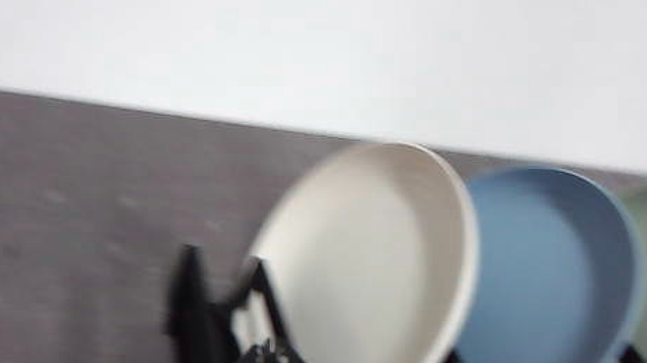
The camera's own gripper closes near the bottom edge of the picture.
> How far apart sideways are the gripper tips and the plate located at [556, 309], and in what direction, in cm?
19.8 cm to the right
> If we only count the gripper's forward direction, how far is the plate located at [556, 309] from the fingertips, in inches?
11.0 in
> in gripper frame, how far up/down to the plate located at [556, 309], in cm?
13.2 cm down
